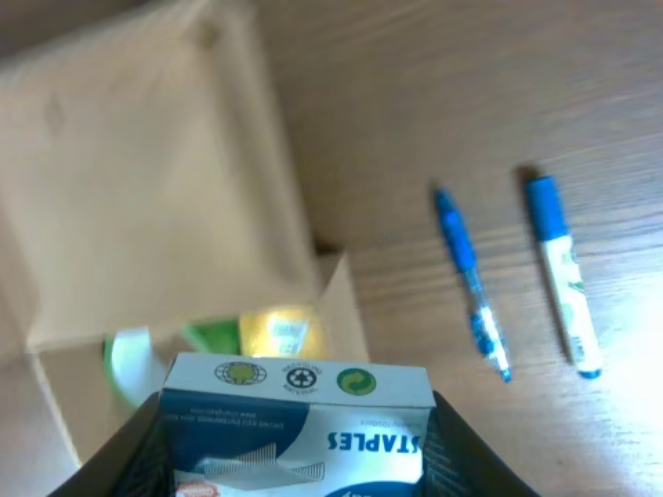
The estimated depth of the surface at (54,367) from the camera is 27.6 cm.
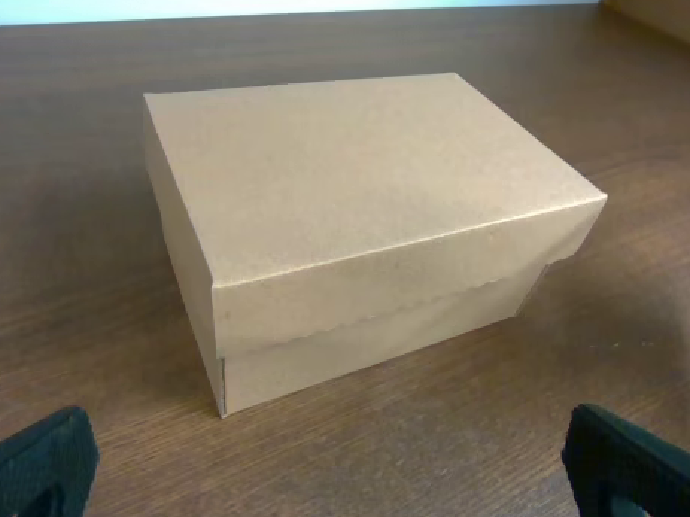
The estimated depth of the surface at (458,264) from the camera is 22.1 cm.
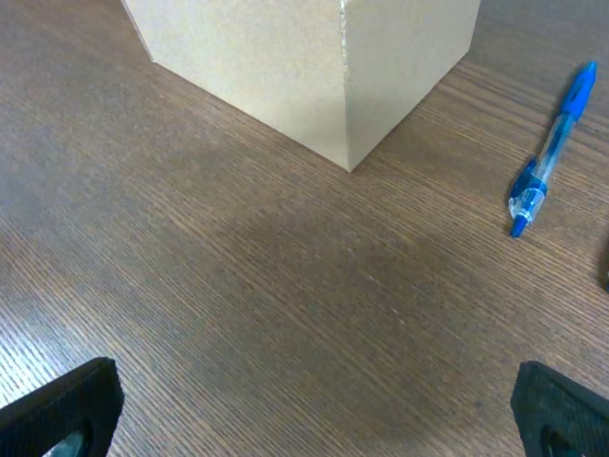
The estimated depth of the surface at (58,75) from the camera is 32.8 cm.
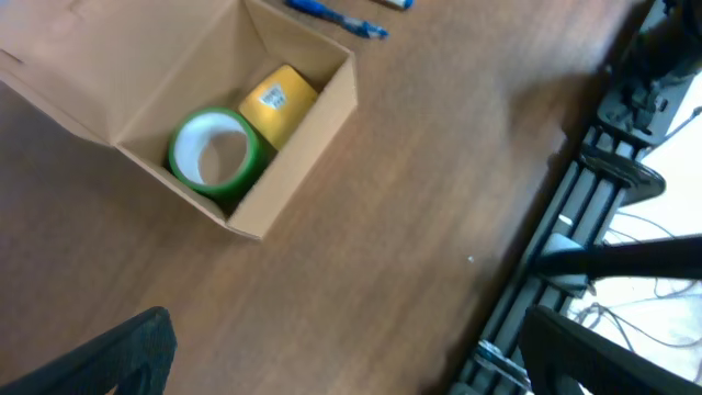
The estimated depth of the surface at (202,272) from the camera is 38.7 cm.
